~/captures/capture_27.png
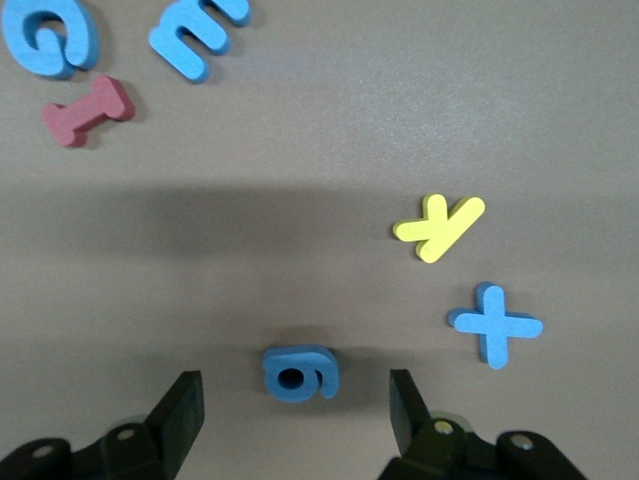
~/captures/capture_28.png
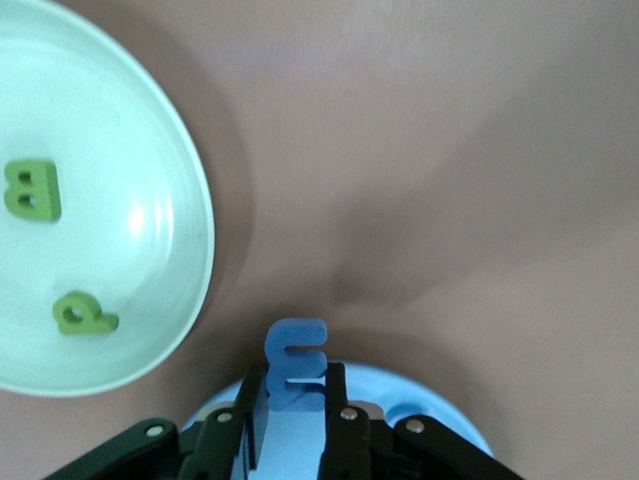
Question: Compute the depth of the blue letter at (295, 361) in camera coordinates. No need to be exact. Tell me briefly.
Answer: 15cm from the camera.

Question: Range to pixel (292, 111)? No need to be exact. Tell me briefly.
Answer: 19cm.

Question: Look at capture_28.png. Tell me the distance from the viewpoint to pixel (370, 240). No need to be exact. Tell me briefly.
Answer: I'd estimate 21cm.

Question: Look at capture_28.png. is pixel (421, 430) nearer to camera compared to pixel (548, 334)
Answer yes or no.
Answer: yes

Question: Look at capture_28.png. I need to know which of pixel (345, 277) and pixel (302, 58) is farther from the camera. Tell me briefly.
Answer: My answer is pixel (345, 277).

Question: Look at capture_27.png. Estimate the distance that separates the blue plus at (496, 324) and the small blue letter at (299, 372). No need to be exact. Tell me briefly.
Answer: That's roughly 9cm.

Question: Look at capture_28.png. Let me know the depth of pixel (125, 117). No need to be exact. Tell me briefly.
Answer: Pixel (125, 117) sits about 18cm away.

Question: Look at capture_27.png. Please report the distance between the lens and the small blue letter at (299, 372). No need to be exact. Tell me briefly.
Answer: Close to 18cm.

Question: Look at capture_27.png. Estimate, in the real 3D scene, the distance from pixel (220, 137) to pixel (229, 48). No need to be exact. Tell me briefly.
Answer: My estimate is 3cm.

